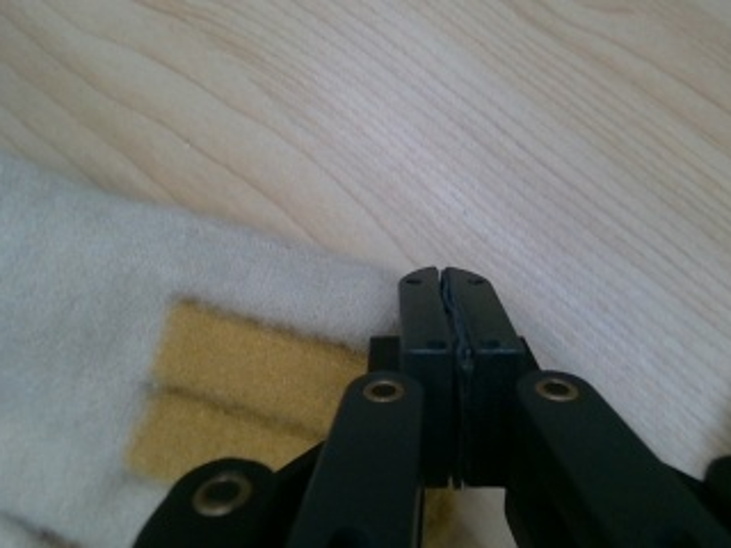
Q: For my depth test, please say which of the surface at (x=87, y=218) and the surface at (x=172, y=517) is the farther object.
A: The surface at (x=87, y=218), by depth.
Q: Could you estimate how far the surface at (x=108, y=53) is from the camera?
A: It's 15.5 cm away.
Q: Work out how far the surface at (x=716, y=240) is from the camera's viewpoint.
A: It's 11.6 cm away.
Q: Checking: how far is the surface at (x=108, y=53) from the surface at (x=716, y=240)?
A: About 17.8 cm, straight-line.
